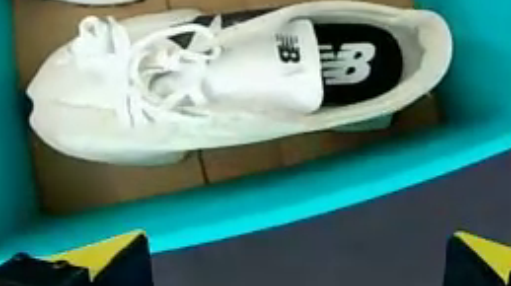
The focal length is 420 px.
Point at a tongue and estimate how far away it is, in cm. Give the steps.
Location: (269, 71)
Opposite edges: (208, 67), (320, 67)
Apparent size = 320 − 208 = 112 px
Physical size ≈ 6.3 cm
Distance = focal length × physical size / apparent size = 420 × 6.3 / 112 = 23.6 cm
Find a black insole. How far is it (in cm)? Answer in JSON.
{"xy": [362, 58], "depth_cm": 30.0}
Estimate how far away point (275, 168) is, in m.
0.324
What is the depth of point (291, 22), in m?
0.242
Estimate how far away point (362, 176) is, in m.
0.223
